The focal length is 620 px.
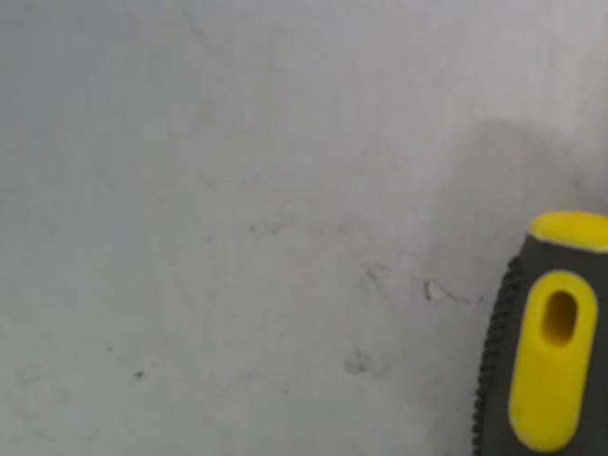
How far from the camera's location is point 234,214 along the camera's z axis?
0.096 metres

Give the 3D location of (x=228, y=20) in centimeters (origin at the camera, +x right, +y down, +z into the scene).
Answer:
(-0.9, -2.7, 9.4)

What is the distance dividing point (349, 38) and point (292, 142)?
1.6 cm

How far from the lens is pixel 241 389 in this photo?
0.325ft

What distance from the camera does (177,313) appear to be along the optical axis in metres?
0.099

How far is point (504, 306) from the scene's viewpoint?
78 mm

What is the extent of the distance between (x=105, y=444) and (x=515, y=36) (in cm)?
8.4

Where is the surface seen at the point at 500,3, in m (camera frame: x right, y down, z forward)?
(0.029, -0.031, 0.089)

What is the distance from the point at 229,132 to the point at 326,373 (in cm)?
3.7

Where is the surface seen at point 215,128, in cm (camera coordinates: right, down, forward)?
(-1.1, -1.3, 9.6)

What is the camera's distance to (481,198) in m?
0.093

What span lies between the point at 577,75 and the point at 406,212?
0.108 ft

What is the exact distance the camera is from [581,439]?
0.230 ft

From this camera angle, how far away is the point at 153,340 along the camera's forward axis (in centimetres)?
9.9

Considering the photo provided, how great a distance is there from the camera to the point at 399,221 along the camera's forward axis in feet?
0.309

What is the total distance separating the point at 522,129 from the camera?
0.091 meters

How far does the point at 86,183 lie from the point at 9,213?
11 mm

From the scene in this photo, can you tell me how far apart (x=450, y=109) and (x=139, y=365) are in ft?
0.192
